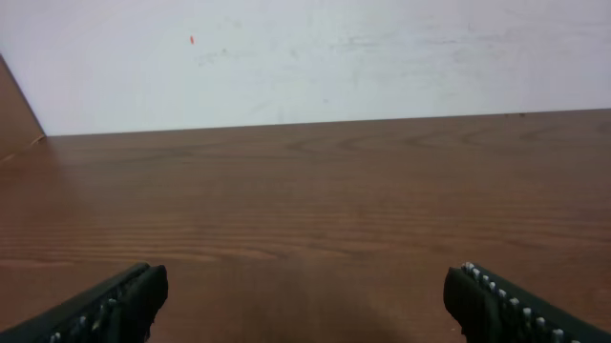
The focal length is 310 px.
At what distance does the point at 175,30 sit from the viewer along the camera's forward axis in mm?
529

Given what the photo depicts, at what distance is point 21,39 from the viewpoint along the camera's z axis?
1.764 feet

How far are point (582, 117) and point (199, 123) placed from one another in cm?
72.9

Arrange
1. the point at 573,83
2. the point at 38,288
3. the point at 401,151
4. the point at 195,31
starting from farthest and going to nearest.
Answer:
the point at 573,83 > the point at 195,31 > the point at 401,151 > the point at 38,288

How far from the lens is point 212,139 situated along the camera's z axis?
1.886 feet

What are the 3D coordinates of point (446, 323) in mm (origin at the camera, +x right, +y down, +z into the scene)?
(113, 124, 251)

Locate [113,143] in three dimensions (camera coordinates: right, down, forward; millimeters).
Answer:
(-371, -54, 587)

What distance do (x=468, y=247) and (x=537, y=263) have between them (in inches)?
2.42

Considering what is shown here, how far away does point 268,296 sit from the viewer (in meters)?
0.282

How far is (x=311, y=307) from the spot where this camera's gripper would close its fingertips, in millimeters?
195

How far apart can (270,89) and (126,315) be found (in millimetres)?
537

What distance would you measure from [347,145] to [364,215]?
18.5cm

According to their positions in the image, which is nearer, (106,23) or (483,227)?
(483,227)

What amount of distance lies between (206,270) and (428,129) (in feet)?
1.452

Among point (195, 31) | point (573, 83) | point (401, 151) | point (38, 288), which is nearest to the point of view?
point (38, 288)

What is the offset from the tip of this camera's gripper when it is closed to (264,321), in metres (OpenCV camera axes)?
(-0.035, 0.093, 0.166)

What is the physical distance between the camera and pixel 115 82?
1.886 feet

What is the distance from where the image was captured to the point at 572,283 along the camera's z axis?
0.902ft

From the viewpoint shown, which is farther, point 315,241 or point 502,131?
point 502,131

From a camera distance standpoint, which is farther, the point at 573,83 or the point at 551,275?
the point at 573,83

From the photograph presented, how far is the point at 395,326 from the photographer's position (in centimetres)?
25.2

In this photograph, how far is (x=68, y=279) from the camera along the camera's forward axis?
12.23 inches

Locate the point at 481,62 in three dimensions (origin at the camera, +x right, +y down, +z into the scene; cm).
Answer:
(31.5, -19.9, 55.7)

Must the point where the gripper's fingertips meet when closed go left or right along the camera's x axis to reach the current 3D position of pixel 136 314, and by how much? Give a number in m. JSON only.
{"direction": "left", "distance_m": 0.046}

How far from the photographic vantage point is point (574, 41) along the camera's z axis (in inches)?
21.23

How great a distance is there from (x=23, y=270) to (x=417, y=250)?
1.362 ft

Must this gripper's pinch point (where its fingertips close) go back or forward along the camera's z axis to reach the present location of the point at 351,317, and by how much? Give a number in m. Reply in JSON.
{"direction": "forward", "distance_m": 0.165}
